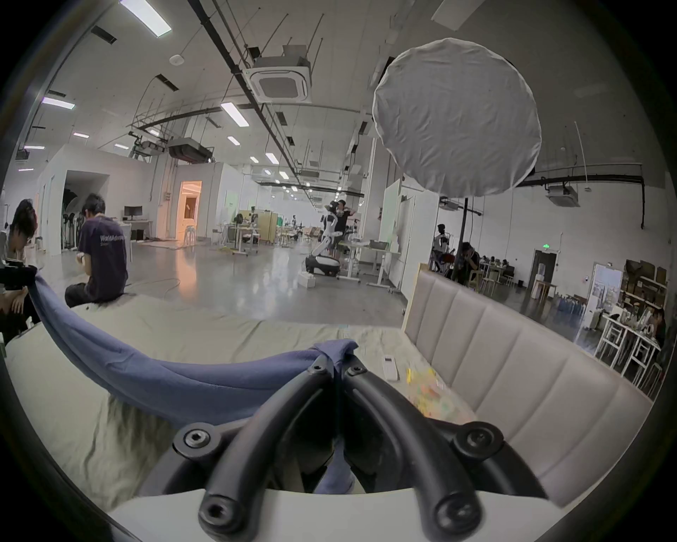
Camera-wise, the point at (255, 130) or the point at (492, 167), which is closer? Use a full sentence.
Out of the point at (255, 130) and the point at (492, 167), closest to the camera is the point at (492, 167).
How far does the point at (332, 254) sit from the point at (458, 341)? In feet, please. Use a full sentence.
The distance separating the point at (458, 341) and the point at (332, 254) is roughly 12.6 ft.
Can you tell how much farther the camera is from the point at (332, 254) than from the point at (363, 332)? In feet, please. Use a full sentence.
The depth gap between the point at (363, 332) and the farther point at (332, 254) is 11.0 ft.
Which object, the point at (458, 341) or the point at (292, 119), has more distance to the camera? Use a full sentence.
Given the point at (458, 341) and the point at (292, 119), the farther one from the lens is the point at (292, 119).
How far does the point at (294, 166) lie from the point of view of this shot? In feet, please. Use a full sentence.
Looking through the camera, the point at (294, 166) is about 22.6 ft away.
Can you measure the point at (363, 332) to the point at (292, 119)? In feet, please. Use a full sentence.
Measured point to point, the point at (363, 332) and the point at (292, 119) are 24.0 ft apart.
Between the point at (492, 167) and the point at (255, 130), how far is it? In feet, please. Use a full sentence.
The distance from the point at (255, 130) to the point at (492, 167) is 24.3 ft.
